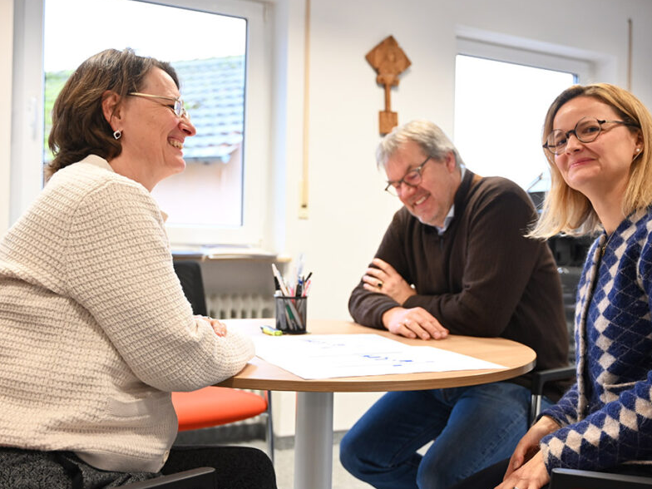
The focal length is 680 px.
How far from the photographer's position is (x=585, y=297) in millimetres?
1263

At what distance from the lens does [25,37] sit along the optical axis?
3006mm

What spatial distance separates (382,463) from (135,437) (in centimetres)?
94

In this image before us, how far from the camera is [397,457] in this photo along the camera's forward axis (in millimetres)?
1862

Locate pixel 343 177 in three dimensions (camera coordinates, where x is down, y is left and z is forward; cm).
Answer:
(-34, -9, 341)

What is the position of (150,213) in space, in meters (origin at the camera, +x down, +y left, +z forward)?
(-0.05, 0.29, 1.12)

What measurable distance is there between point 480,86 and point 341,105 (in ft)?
3.42

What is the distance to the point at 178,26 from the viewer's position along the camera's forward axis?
332cm

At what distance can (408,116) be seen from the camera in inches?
140

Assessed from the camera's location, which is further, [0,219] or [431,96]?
[431,96]

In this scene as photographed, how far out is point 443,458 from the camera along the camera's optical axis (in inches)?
63.5

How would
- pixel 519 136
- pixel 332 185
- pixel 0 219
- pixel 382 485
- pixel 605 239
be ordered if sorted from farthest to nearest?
pixel 519 136
pixel 332 185
pixel 0 219
pixel 382 485
pixel 605 239

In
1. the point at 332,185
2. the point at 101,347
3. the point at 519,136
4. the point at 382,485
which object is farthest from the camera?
the point at 519,136

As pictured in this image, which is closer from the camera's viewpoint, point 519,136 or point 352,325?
point 352,325

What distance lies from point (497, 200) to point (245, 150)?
6.04ft

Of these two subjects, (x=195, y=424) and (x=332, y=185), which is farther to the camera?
(x=332, y=185)

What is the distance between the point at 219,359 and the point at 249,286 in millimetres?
2217

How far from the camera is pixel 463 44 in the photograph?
3.88m

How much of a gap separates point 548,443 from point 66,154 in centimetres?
101

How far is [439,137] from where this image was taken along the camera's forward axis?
2.05 metres

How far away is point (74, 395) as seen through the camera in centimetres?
103

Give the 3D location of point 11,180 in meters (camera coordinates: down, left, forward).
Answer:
(-0.27, 1.34, 2.97)

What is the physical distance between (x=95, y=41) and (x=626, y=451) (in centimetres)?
290
